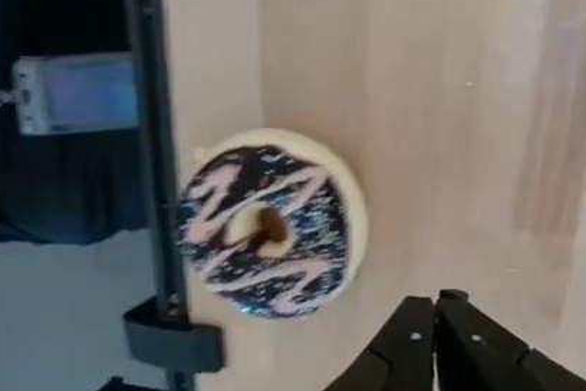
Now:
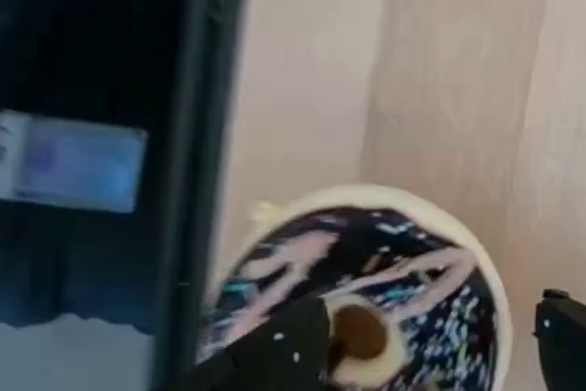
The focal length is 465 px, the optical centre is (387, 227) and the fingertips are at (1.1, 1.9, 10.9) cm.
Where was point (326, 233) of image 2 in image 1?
[234, 166]
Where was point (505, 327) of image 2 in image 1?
[355, 211]
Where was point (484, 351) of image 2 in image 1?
[340, 228]
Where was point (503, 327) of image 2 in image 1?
[353, 210]
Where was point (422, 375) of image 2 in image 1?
[304, 245]
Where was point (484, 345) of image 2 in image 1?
[340, 224]
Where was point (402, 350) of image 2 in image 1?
[293, 231]
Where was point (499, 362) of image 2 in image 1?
[352, 233]
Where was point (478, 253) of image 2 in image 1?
[332, 166]
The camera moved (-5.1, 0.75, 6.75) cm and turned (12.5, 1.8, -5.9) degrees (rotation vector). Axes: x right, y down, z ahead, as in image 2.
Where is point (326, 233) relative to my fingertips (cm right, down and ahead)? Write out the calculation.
Match in image 1: (234, 166)
Lens distortion: small
With the camera's turn undone = (234, 166) rotated by (-12.5, -1.8, 5.9) degrees = (221, 251)
Parallax in x = 221 - 326 = -105 px
Pixels from centre = 221 - 387 = -166 px
Depth = (focal length × move right - pixels from centre × move ahead) / parallax = (465 × (-5.1) - (-166) × 6.75) / (-105) = (-2371.5 - (-1120.5)) / (-105) = -1251 / (-105) = 11.9 cm
Right of the camera = (x - centre x) × depth / focal length = (326 - 387) × 11.9 / 465 = -1.6 cm
Down from the camera = (y - centre y) × depth / focal length = (233 - 227) × 11.9 / 465 = 0.2 cm
Offset = (right, down, depth) - fingertips = (-1.6, 0.2, 11.9) - (1.1, 1.9, 10.9) = (-2.7, -1.7, 1.0) cm
Is that point where the fingertips would close? no
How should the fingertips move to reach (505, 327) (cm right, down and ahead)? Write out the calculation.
Match in image 1: (355, 211)
Lens distortion: small
With the camera's turn undone = (355, 211) rotated by (-12.5, -1.8, 5.9) degrees = (336, 309)
Parallax in x = 336 - 505 = -169 px
Pixels from centre = 336 - 387 = -51 px
Depth = (focal length × move right - pixels from centre × move ahead) / parallax = (465 × (-5.1) - (-51) × 6.75) / (-169) = (-2371.5 - (-344.25)) / (-169) = -2027.25 / (-169) = 12.0 cm
Right of the camera = (x - centre x) × depth / focal length = (505 - 387) × 12.0 / 465 = 3.0 cm
Down from the camera = (y - centre y) × depth / focal length = (327 - 227) × 12.0 / 465 = 2.6 cm
Offset = (right, down, depth) - fingertips = (3.0, 2.6, 12.0) - (1.1, 1.9, 10.9) = (1.9, 0.7, 1.1) cm
Is that point where the fingertips would close? maybe
